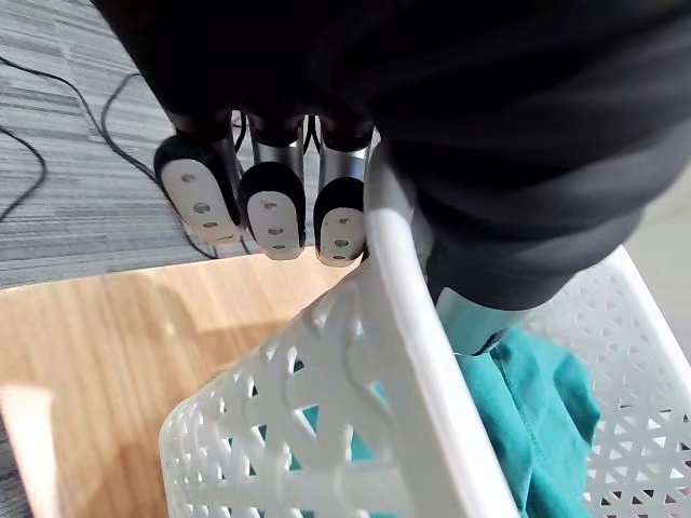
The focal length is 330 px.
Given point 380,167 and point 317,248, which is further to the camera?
point 317,248

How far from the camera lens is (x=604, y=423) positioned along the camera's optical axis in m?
0.20

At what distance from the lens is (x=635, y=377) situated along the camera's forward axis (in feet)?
0.64

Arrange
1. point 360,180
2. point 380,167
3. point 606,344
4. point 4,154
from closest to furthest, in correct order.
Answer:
point 380,167 → point 360,180 → point 606,344 → point 4,154

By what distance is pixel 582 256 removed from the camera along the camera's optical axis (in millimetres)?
62

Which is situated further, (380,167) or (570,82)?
(380,167)

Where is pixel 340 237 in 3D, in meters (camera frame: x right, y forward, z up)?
(-0.004, 0.109, 0.011)

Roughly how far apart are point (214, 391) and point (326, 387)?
7.1cm

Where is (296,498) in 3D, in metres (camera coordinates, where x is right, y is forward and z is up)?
(-0.014, 0.082, -0.057)

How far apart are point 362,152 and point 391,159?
0.110ft

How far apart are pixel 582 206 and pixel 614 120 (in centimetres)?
1.4

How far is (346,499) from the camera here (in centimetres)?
6.8

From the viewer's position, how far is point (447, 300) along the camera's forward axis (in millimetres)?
79

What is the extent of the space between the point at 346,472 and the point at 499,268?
5.3 cm

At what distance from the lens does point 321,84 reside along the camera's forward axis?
65mm

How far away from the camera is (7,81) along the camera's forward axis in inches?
29.50

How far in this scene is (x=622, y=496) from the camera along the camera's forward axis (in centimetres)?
19.7

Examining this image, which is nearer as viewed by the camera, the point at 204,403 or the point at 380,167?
the point at 380,167

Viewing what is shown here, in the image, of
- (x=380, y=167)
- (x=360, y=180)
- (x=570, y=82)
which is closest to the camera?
(x=570, y=82)

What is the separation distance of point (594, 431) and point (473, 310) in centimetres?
19.7

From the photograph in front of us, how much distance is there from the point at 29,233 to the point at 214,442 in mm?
849

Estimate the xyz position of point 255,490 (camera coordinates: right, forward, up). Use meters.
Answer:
(-0.029, 0.099, -0.066)

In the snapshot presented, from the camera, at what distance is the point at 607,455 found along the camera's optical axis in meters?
0.20
